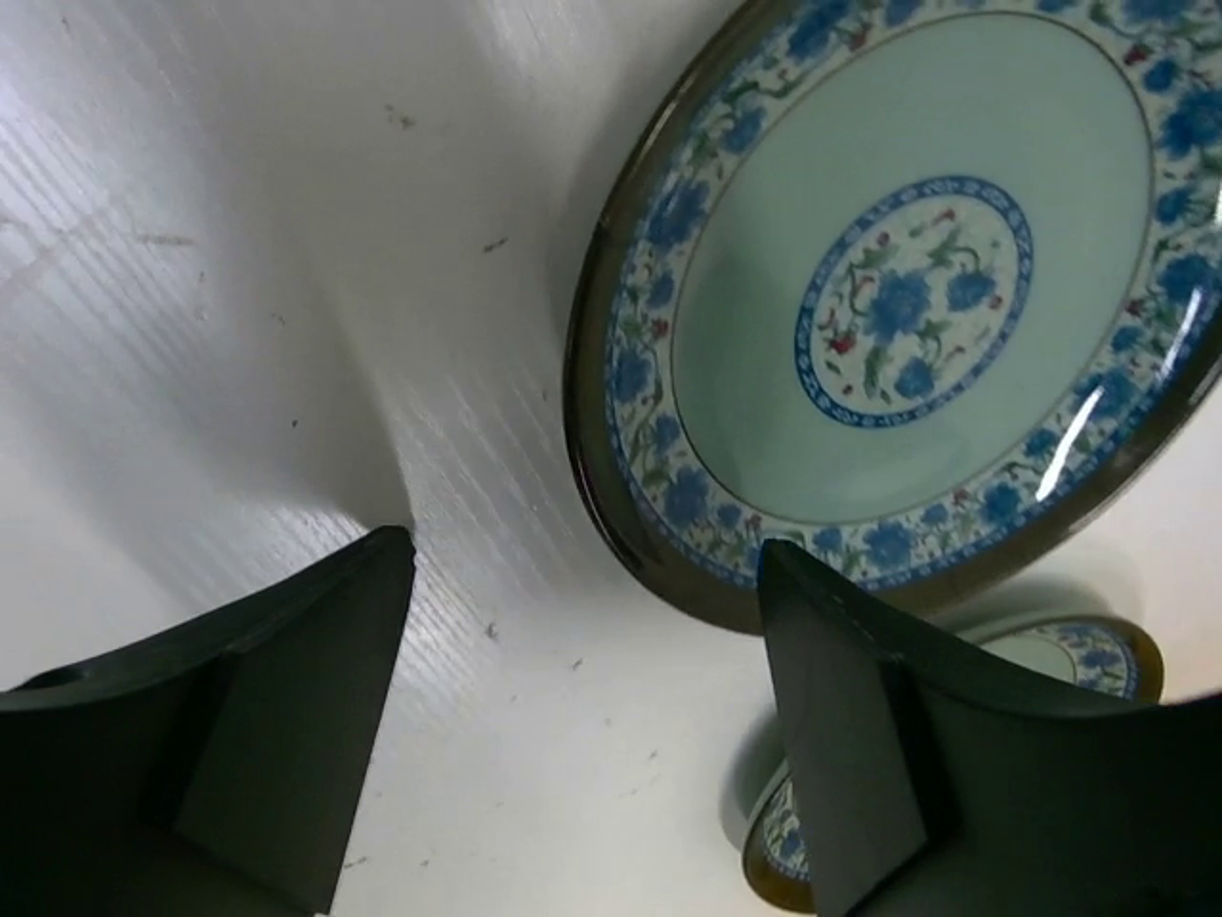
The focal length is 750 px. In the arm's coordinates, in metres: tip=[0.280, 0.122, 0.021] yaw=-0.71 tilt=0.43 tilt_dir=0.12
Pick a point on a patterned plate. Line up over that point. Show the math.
Patterned plate: pixel (892, 319)
Going straight down, the gripper lands at: (566, 515)
Offset right in the picture: about 0.068 m
Offset up in the picture: about 0.039 m
Picture right, in the arm's axes = (cos(yaw), sin(yaw)) = (cos(-0.71), sin(-0.71)) = (0.758, -0.652)
Picture up, in the arm's axes = (-sin(yaw), cos(yaw)) = (0.652, 0.758)
Move = offset right * picture right + offset up * picture up = 0.068 * (0.758, -0.652) + 0.039 * (0.652, 0.758) = (0.077, -0.015) m
New position = tip + move = (0.280, 0.122) + (0.077, -0.015) = (0.357, 0.107) m
Distance to move = sqrt(0.077^2 + (-0.015)^2) = 0.078 m
Lined up already (within 0.02 m)? 0.078 >= 0.02, so no
